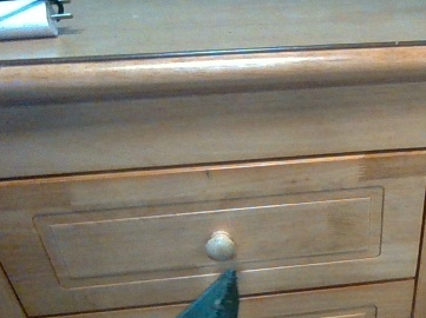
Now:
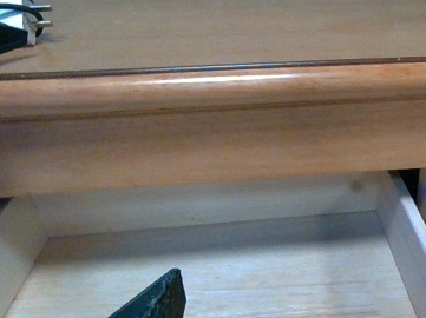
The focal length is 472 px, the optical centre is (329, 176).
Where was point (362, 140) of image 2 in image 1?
[364, 121]
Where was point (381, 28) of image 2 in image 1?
[381, 19]
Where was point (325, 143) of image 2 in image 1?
[329, 123]
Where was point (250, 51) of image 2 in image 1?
[259, 38]
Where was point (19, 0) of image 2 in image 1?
out of view
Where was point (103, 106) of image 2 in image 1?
[125, 88]
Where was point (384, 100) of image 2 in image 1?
[383, 82]
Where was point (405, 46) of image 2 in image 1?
[403, 33]
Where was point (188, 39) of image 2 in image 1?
[201, 29]
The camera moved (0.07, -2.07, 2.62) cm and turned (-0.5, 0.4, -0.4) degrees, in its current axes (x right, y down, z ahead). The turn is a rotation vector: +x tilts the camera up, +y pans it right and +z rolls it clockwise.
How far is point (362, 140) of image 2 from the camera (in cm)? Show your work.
In image 1: (364, 121)
Lens distortion: small
Corrected for the turn = (364, 121) rotated by (0.5, -0.4, 0.4) degrees = (361, 117)
Parallax in y = 117 - 140 = -23 px
Pixels from centre = 117 - 176 = -59 px
Depth = (focal length × move down - pixels from centre × move ahead) / parallax = (472 × (-2.07) - (-59) × 2.62) / (-23) = (-977.04 - (-154.58)) / (-23) = -822.46 / (-23) = 35.8 cm
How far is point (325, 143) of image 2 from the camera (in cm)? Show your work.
In image 1: (329, 123)
Lens distortion: small
Corrected for the turn = (329, 123) rotated by (0.5, -0.4, 0.4) degrees = (326, 119)
Parallax in y = 119 - 143 = -24 px
Pixels from centre = 119 - 176 = -57 px
Depth = (focal length × move down - pixels from centre × move ahead) / parallax = (472 × (-2.07) - (-57) × 2.62) / (-24) = (-977.04 - (-149.34)) / (-24) = -827.7 / (-24) = 34.5 cm
